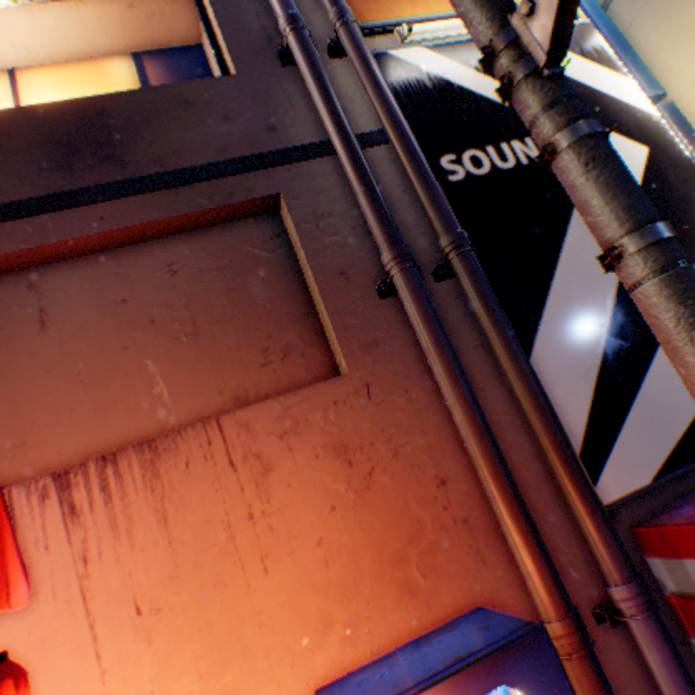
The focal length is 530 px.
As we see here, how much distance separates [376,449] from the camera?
12.4ft

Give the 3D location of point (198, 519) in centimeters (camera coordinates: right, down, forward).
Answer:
(-92, 104, 351)

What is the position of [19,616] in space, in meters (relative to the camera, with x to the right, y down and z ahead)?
(-1.82, 1.46, 3.24)

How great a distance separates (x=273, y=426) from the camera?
147 inches

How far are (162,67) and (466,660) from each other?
630cm

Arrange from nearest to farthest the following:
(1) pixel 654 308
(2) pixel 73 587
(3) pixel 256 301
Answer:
(1) pixel 654 308, (2) pixel 73 587, (3) pixel 256 301

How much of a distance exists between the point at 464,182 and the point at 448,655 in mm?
3366

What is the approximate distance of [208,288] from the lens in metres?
4.30

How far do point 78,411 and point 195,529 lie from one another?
4.02 feet

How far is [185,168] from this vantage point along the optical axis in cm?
430

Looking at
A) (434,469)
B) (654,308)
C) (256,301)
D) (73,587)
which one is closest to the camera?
(654,308)

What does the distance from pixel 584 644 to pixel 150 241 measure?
408 centimetres

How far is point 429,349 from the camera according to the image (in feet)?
12.2

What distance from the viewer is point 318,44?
496cm

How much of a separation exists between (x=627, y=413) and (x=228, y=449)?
112 inches

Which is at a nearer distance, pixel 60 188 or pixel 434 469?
pixel 434 469

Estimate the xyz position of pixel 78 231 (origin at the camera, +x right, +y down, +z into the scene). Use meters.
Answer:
(-2.02, -0.89, 4.01)

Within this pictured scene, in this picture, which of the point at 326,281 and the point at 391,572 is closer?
the point at 391,572

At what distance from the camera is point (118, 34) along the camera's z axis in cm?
563

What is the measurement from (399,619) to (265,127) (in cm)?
390

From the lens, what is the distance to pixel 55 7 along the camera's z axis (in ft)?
16.9

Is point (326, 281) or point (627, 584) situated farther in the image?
point (326, 281)

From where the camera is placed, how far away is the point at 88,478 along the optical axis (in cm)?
350
